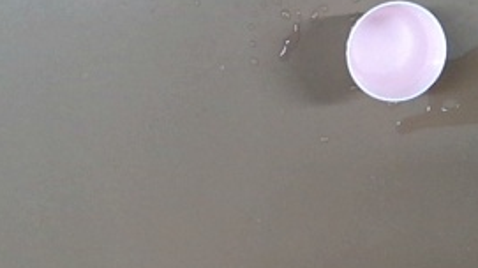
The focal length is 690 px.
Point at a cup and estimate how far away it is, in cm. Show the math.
Location: (395, 52)
Edges: (396, 0), (396, 103)
Apparent span = 103 - 0 = 103 px
Real span ≈ 8.9 cm
Depth = focal length * real span / apparent span = 690 * 8.9 / 103 = 59.6 cm
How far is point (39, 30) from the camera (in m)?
0.61
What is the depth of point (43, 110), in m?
0.63
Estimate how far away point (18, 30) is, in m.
0.62
